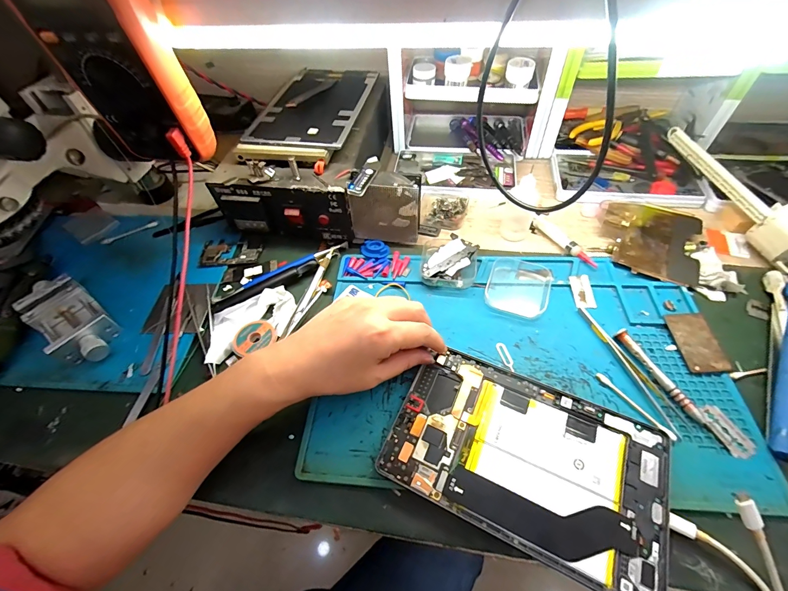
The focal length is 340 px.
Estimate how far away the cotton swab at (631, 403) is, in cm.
29.7
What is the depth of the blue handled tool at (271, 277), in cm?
40.9
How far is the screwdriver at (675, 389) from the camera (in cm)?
30.3
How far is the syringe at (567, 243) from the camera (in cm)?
41.4
